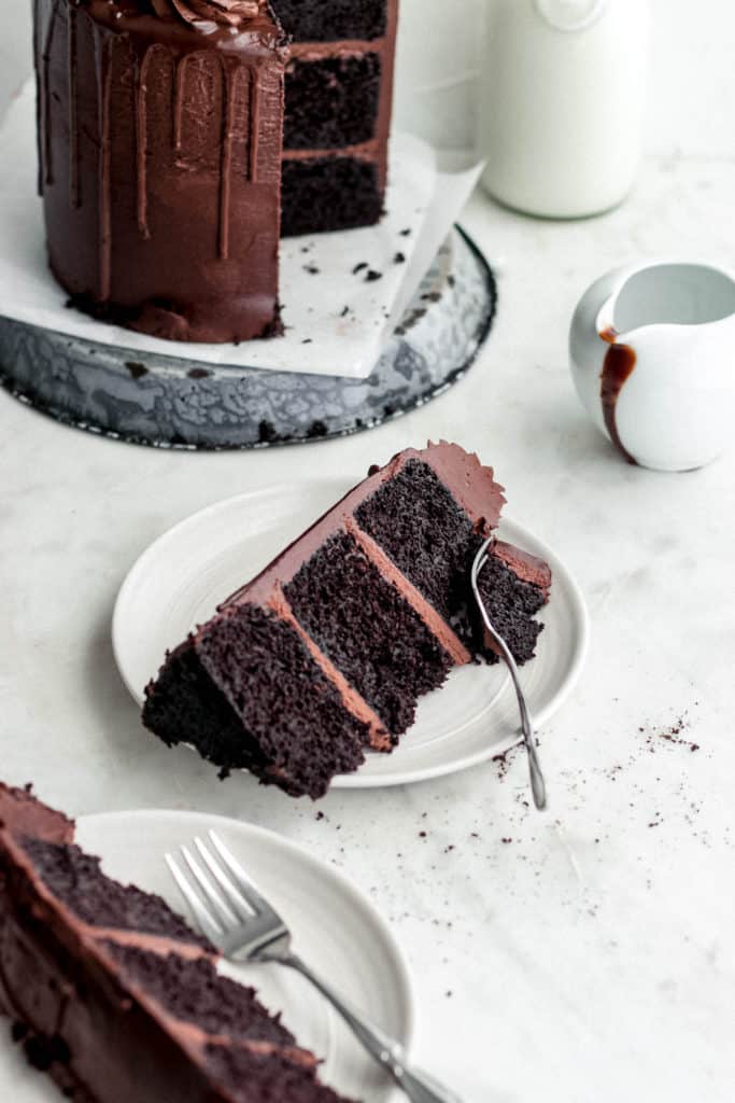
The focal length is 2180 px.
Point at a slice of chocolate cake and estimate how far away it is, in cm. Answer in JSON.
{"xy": [352, 628], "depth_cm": 80.0}
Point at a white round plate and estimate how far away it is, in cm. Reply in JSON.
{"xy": [255, 543], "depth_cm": 86.6}
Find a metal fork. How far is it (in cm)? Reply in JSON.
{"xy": [513, 675], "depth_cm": 79.0}
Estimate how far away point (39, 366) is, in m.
0.967
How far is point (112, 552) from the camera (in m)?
0.893
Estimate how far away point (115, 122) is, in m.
0.910
